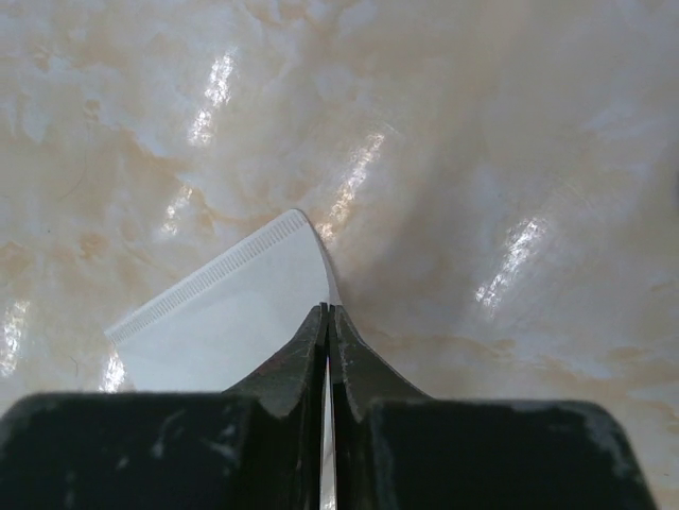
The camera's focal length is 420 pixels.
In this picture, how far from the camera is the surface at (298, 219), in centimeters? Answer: 15.6 cm
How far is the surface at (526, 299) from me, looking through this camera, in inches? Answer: 5.6 in
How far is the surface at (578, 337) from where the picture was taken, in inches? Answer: 5.6 in
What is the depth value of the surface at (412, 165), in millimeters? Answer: 141 mm
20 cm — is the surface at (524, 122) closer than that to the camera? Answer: yes
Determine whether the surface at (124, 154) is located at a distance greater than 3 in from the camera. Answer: yes
